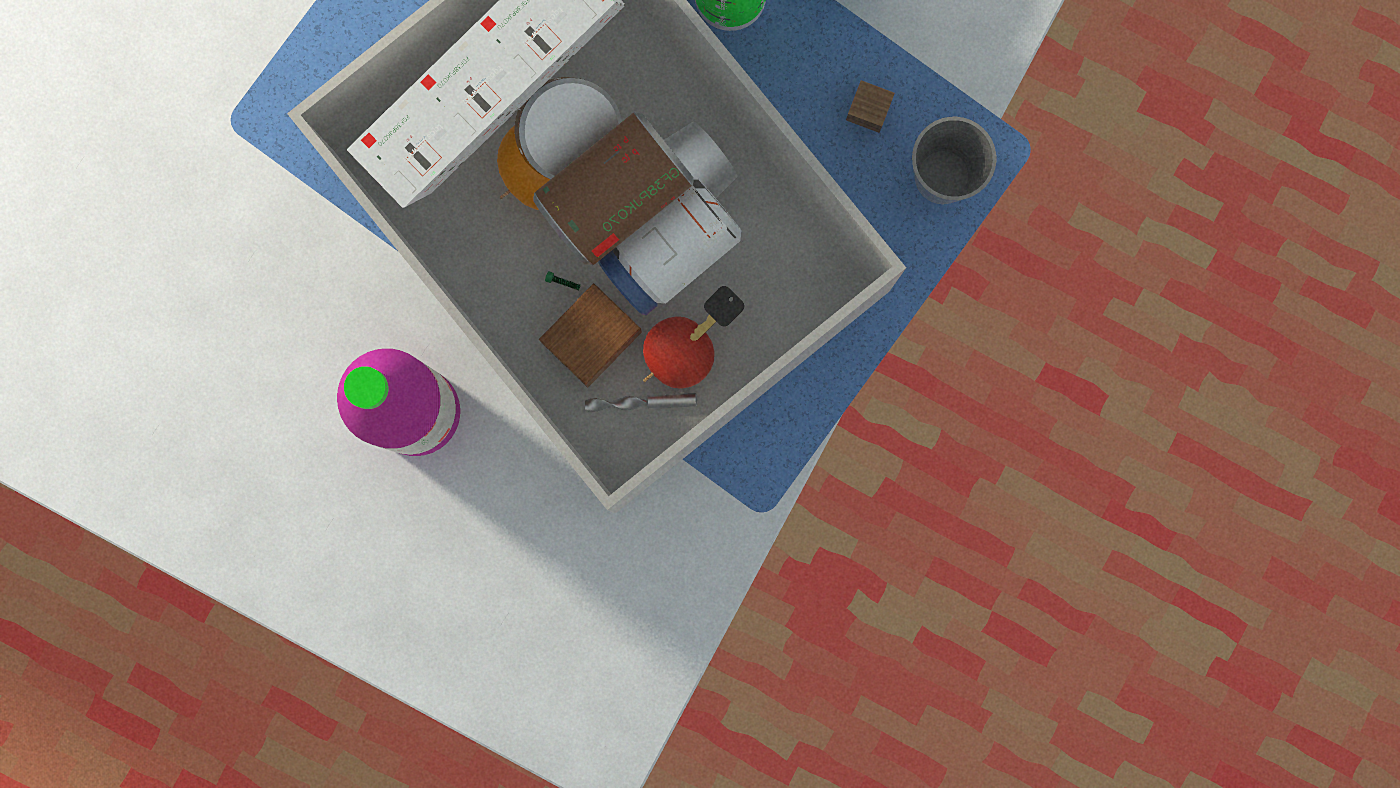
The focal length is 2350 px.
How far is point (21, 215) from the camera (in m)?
2.008
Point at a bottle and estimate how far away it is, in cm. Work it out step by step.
Position in the image: (398, 403)
Edge pixels: (374, 444), (422, 363)
Size in the image = sqrt((422 - 374)^2 + (444 - 363)^2) = 94 px
Physical size ≈ 7.2 cm
Distance from the camera = focal length * physical size / size in the image = 2350 * 7.2 / 94 = 180.0 cm
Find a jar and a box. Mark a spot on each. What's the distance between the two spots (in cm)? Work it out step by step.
Jar: pixel (671, 249), depth ≈ 186.3 cm
Box: pixel (474, 91), depth ≈ 173.1 cm
Difference in the image plane ≈ 18.0 cm
Depth difference = 186.3 - 173.1 = 13.2 cm
Distance = sqrt(difference in the image plane^2 + depth difference^2) = sqrt(18.0^2 + 13.2^2) = 22.3 cm
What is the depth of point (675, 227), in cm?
186.2
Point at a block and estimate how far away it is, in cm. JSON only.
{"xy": [870, 106], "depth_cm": 198.1}
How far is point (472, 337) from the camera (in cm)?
182.9
